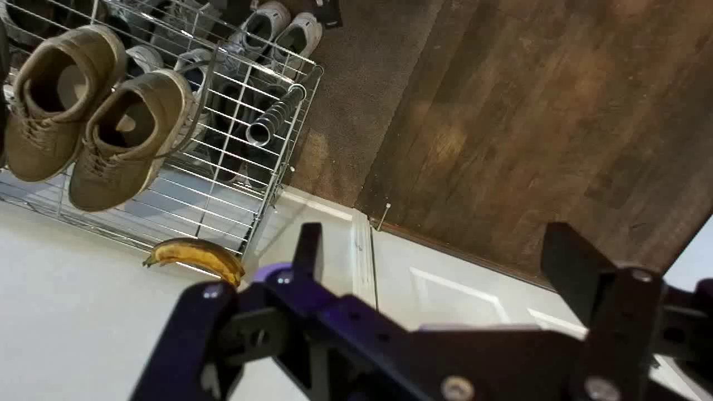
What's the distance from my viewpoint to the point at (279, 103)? Somewhere near 49.7 centimetres.
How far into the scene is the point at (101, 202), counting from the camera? Close to 66.8 centimetres.
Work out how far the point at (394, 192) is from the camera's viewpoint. About 141.3 centimetres.
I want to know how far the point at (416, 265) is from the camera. The point at (416, 265) sits about 126.0 centimetres away.
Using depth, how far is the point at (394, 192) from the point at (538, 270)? Straight line: 66.0 centimetres.
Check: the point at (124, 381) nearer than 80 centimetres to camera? Yes
